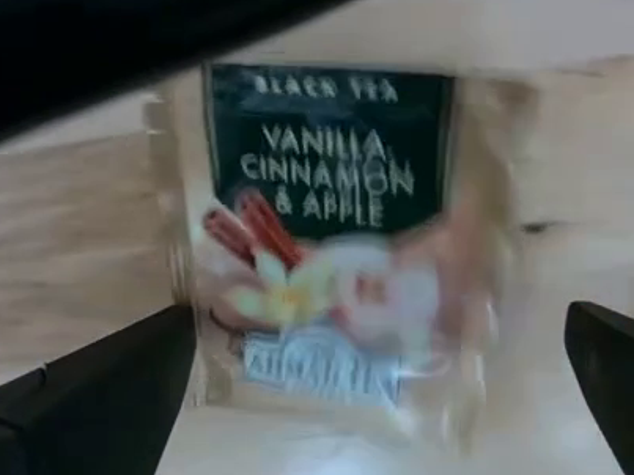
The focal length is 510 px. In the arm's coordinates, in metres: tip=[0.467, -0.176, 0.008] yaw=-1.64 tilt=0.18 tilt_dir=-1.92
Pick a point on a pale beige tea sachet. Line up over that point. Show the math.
Pale beige tea sachet: at (328, 236)
Spot straight below the gripper: (380, 319)
Gap right in the picture ≈ -0.011 m
Gap up in the picture ≈ 0.021 m
Picture right, in the arm's axes = (cos(yaw), sin(yaw)) = (cos(-1.64), sin(-1.64)) = (-0.069, -0.998)
Picture up, in the arm's axes = (-sin(yaw), cos(yaw)) = (0.998, -0.069)
Move = gap right * picture right + gap up * picture up = -0.011 * (-0.069, -0.998) + 0.021 * (0.998, -0.069) = (0.022, 0.010) m
Target = tip + move = (0.467, -0.176) + (0.022, 0.010) = (0.489, -0.166) m
Distance to move = sqrt(0.022^2 + 0.010^2) = 0.024 m
Lined up already (within 0.02 m)? 0.024 >= 0.02, so no
